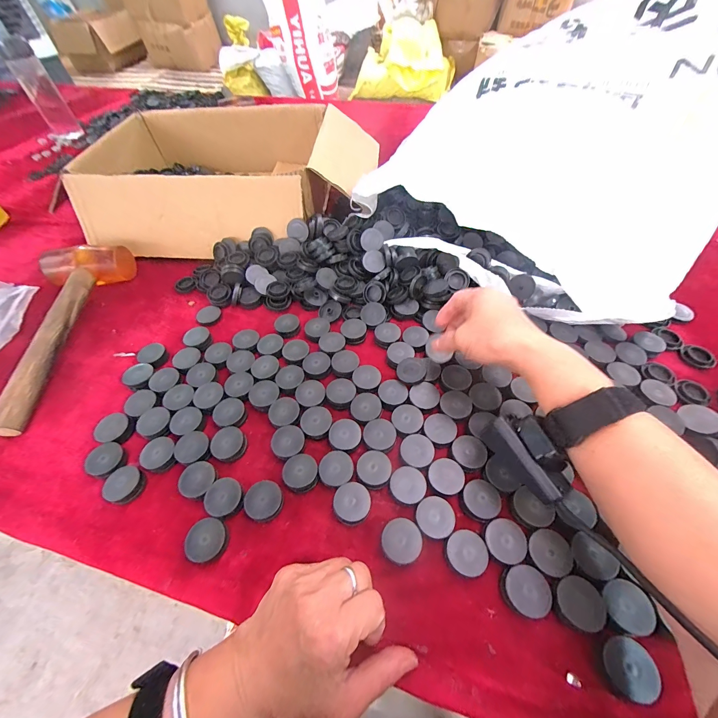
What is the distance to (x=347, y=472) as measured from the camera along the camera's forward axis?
300 millimetres

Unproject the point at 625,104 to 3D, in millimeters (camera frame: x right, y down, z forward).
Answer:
(333, -318, 392)

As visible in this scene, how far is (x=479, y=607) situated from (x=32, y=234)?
0.90 meters

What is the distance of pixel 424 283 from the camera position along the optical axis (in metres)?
0.43

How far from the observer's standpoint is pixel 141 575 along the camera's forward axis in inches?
10.35

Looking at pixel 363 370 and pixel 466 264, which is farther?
pixel 466 264

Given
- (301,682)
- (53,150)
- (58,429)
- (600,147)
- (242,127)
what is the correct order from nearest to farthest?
(301,682) → (58,429) → (600,147) → (242,127) → (53,150)

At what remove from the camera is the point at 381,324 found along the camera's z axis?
0.40 meters

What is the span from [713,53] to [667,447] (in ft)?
1.71

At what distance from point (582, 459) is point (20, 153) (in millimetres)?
1319

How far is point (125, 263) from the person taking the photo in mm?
490

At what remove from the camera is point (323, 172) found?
464 millimetres

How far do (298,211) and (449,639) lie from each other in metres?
0.50

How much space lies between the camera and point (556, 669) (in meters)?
0.22

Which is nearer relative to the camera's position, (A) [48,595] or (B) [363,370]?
(B) [363,370]

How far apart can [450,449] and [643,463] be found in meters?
0.15

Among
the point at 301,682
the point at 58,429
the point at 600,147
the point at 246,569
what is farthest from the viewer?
the point at 600,147

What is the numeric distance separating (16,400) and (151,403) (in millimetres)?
148

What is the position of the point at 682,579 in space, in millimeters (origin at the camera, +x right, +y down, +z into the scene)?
(170, 116, 165)

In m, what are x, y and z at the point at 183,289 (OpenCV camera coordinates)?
(-0.265, -0.105, 0.475)

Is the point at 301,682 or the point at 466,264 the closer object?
the point at 301,682

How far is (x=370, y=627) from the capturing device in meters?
0.20

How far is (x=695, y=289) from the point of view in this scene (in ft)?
1.49
